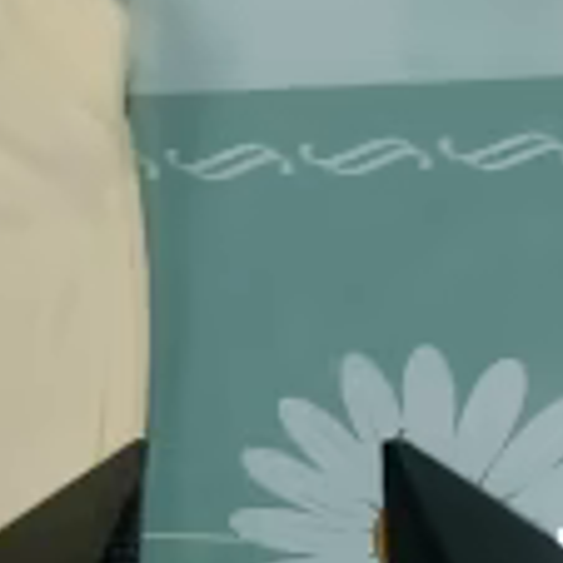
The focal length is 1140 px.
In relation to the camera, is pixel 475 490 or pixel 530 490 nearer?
pixel 475 490

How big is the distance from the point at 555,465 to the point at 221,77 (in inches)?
5.73

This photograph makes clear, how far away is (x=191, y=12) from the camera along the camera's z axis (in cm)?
30.2

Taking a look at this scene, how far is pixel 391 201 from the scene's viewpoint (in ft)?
1.024

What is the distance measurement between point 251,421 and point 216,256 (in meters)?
0.052

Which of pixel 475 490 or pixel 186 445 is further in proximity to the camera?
pixel 186 445

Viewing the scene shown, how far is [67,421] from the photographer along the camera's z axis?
34.5 centimetres

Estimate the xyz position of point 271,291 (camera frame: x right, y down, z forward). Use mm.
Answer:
(-3, 3, 324)

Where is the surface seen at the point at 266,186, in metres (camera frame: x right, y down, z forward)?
(-0.004, -0.026, 0.315)

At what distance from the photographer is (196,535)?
35.4 cm

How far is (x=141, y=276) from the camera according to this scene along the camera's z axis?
0.327m

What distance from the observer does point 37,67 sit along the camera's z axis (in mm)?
311

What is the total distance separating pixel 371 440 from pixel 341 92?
10.3 cm

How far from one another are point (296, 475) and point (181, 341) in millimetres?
53

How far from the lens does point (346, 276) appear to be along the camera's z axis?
0.320 m

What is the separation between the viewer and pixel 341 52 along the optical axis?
0.989ft

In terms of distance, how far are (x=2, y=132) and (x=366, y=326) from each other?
11.6 centimetres

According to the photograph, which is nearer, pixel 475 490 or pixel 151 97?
pixel 475 490

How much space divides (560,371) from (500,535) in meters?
0.175

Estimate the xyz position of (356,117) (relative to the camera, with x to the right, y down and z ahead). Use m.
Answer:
(0.020, -0.044, 0.306)

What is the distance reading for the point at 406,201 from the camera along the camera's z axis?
312mm
